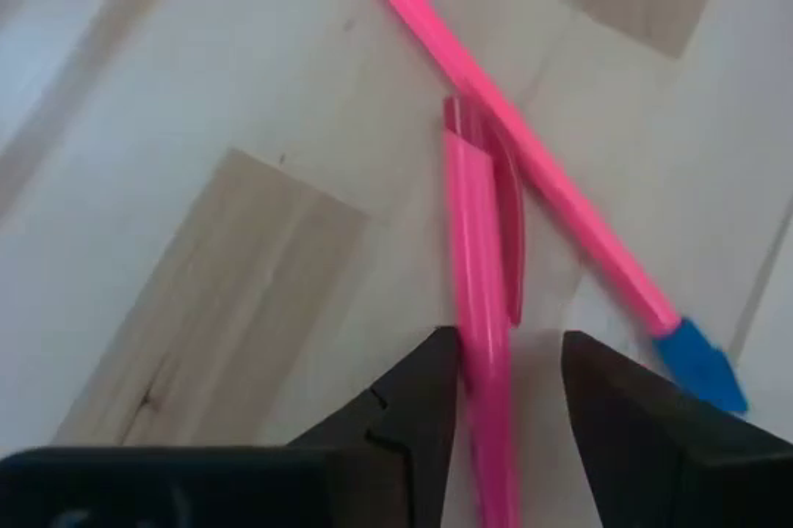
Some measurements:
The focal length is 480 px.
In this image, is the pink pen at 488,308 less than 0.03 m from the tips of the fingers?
yes

